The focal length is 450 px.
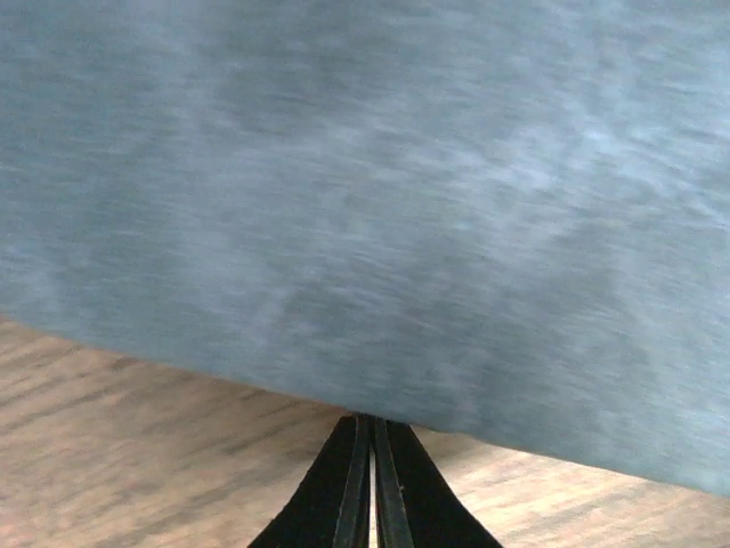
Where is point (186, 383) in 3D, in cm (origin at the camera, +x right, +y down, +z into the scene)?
(-3.9, 2.3, 9.6)

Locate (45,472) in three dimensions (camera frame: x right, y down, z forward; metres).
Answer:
(-0.074, 0.044, 0.101)

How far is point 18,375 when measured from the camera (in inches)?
3.77

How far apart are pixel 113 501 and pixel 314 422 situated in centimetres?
5.2

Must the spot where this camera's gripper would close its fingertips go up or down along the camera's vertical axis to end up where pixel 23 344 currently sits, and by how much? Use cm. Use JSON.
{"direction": "up", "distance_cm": 2.1}

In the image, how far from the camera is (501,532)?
10.3 centimetres

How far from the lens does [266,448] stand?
9.9 cm

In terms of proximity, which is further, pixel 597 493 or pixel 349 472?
pixel 597 493

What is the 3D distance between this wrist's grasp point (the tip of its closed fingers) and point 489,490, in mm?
30

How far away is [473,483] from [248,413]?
0.053 m

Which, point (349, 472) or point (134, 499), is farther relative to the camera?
point (134, 499)

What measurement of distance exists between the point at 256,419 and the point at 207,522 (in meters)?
0.030

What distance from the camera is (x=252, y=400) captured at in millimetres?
97

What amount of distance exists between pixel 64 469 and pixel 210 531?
0.118ft

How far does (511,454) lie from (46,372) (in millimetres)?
103

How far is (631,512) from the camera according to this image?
0.332ft

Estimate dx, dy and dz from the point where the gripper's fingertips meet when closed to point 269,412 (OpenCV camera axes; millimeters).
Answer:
(-22, -5, 2)

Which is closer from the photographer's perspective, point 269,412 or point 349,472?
point 349,472

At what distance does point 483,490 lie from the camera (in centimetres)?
10.0

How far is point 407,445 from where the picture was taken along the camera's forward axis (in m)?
0.076

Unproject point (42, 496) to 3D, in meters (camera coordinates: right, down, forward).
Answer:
(-0.076, 0.050, 0.102)

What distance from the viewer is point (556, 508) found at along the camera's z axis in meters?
0.101

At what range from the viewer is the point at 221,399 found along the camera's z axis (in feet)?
0.317

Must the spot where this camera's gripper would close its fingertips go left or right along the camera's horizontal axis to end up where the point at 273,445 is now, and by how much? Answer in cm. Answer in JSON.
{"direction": "left", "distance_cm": 2.2}
